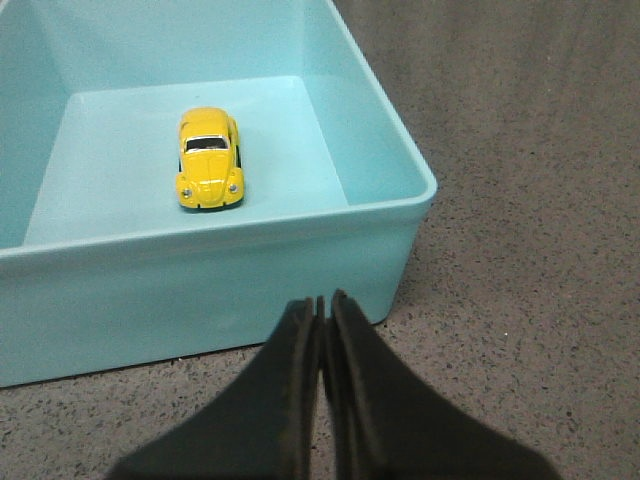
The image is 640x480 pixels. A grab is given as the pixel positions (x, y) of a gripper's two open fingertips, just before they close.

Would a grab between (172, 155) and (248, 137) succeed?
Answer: Yes

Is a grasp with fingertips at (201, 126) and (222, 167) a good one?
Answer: No

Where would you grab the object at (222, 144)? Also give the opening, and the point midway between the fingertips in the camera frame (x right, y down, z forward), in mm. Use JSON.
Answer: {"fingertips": [[169, 172], [253, 162]], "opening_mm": 61, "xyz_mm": [-81, -37, 365]}

